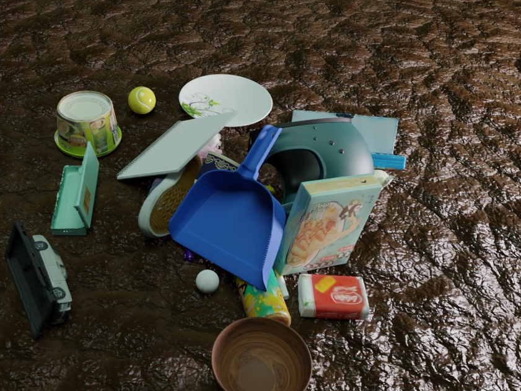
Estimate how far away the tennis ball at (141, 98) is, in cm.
135.8
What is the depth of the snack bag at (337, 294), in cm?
97.7
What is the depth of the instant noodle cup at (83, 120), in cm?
124.9
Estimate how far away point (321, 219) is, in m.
0.96
